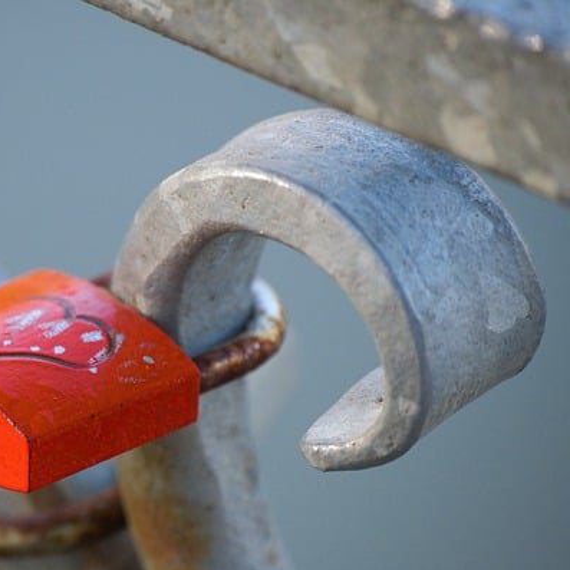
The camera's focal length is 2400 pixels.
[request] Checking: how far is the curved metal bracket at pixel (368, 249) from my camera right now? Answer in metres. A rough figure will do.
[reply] Approximately 0.30 metres.
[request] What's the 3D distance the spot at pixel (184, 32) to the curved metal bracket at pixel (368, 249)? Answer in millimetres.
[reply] Approximately 35 millimetres.
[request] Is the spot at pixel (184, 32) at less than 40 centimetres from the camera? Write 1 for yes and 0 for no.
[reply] 1
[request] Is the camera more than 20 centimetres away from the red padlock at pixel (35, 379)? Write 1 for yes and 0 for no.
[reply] 1
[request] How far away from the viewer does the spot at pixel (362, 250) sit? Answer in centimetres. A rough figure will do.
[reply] Approximately 30 centimetres.
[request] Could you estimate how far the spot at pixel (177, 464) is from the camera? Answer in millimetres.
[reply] Approximately 366 millimetres.
